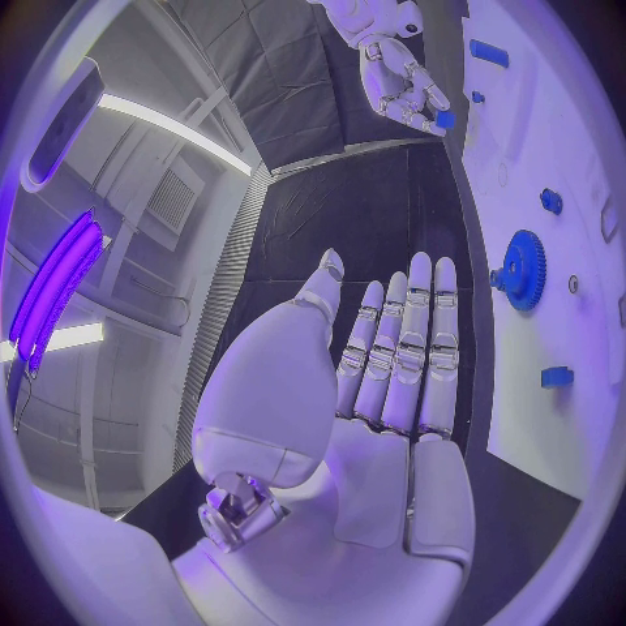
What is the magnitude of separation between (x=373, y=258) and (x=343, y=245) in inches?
6.81

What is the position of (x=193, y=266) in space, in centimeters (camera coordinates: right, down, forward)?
(-138.2, -42.5, 171.5)

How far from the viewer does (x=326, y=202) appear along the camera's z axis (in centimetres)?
100.2

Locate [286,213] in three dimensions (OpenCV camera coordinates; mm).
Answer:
(-217, -579, 1203)

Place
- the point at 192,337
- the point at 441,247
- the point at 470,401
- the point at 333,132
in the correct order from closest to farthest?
the point at 470,401 → the point at 441,247 → the point at 333,132 → the point at 192,337

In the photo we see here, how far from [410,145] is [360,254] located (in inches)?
26.62

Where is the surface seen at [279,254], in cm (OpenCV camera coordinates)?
(-23.0, -29.5, 108.7)

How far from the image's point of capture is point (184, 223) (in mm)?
1844

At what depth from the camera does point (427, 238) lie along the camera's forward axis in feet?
2.05

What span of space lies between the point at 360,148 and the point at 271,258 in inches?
33.94

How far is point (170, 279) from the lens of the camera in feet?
5.34

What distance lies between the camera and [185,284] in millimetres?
1634

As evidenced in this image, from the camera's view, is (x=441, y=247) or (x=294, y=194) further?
(x=294, y=194)

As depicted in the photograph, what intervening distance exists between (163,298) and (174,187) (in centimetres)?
113.1

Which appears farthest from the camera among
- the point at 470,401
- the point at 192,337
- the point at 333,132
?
the point at 192,337

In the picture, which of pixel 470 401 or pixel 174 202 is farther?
pixel 174 202

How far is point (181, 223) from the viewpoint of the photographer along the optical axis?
180.3 centimetres

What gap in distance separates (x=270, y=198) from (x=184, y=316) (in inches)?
49.42

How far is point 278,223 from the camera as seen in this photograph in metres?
1.21

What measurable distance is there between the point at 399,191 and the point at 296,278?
64.3cm

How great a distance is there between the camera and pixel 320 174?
1136mm

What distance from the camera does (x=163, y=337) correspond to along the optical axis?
4.601 ft

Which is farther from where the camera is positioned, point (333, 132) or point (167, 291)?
point (167, 291)
